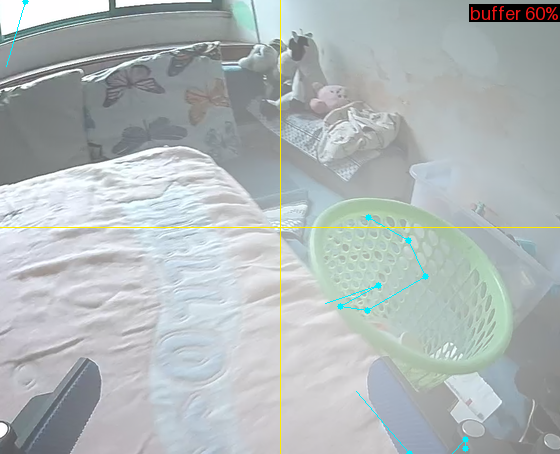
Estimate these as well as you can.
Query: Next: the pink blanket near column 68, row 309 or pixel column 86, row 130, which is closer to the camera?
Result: pink blanket near column 68, row 309
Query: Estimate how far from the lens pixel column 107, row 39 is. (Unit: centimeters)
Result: 148.4
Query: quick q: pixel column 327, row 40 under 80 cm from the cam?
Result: Nope
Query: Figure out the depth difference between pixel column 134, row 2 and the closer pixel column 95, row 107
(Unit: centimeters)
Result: 59.1
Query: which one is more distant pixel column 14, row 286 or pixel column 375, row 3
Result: pixel column 375, row 3
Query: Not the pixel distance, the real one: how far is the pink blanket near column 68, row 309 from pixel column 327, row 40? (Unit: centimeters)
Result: 136.7
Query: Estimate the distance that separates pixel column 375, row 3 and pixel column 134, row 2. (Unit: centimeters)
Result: 144.1
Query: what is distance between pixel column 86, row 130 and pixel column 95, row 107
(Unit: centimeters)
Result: 8.6
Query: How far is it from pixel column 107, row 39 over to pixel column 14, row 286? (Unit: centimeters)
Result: 179.0
